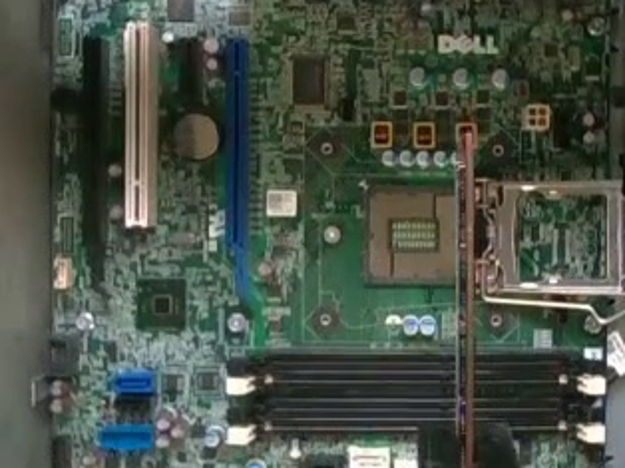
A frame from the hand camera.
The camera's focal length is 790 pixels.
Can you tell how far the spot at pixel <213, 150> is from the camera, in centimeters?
34.7 centimeters
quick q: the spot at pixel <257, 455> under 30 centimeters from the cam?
no
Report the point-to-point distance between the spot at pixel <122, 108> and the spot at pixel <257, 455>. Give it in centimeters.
16.3 centimeters
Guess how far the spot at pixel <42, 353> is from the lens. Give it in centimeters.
35.7 centimeters
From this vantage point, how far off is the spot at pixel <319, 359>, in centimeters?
34.7 centimeters
